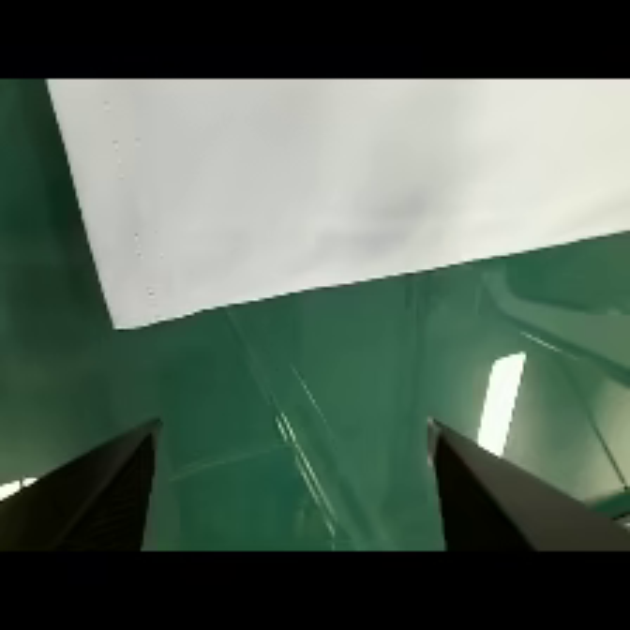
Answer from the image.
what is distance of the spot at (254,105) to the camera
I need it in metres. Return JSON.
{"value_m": 0.203}
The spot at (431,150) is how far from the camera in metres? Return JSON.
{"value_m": 0.231}
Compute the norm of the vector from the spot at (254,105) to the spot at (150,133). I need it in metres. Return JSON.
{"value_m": 0.032}
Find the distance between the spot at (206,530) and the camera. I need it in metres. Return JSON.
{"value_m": 0.284}
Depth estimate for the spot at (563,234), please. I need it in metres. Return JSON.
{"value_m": 0.270}
